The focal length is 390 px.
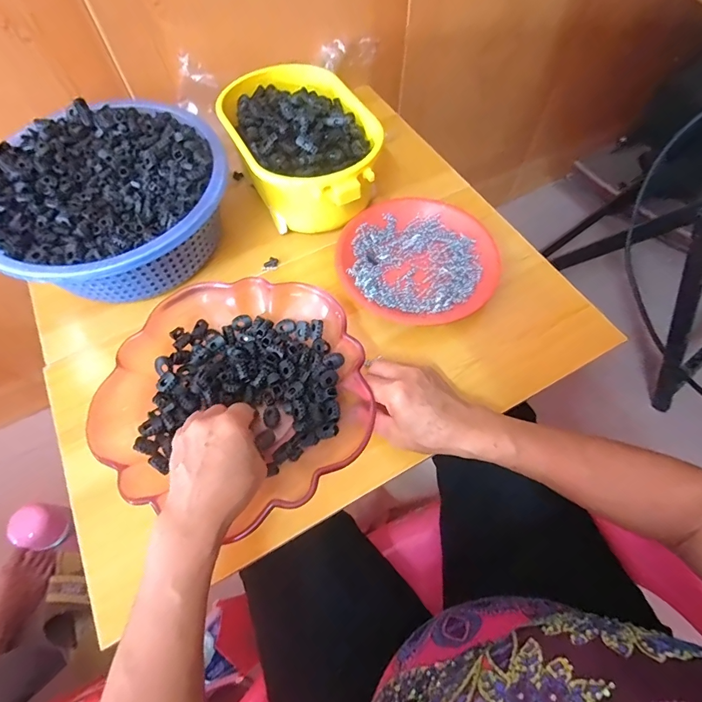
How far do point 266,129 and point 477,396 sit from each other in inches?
16.33

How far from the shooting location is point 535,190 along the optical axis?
141.3 centimetres

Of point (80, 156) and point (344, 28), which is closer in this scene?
point (80, 156)

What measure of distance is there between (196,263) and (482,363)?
359mm

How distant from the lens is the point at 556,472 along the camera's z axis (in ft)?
1.078

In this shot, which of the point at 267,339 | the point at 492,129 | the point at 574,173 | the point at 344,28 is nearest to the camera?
the point at 267,339

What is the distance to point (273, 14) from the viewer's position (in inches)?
23.97

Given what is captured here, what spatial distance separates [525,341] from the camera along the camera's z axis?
0.464 metres

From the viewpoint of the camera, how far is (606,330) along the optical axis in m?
0.464

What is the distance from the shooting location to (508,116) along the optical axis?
1.328 meters

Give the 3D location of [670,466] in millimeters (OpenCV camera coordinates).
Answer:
(254, 92, 314)

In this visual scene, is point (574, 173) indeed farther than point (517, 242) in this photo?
Yes

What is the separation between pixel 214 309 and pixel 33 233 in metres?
0.201

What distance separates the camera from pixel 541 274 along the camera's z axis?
49.0 cm

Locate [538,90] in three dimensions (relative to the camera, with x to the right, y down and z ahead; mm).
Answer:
(569, -791, 1200)

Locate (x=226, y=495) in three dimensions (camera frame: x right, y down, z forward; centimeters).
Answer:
(-9.1, 10.6, 29.0)

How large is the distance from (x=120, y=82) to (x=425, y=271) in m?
0.477

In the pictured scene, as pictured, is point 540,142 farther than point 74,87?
Yes

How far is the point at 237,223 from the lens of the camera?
0.570m

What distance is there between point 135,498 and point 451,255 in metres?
0.424

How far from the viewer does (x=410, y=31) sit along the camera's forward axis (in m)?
1.325

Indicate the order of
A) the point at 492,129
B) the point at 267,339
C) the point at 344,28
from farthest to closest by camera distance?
the point at 492,129
the point at 344,28
the point at 267,339

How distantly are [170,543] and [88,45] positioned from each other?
0.582 meters
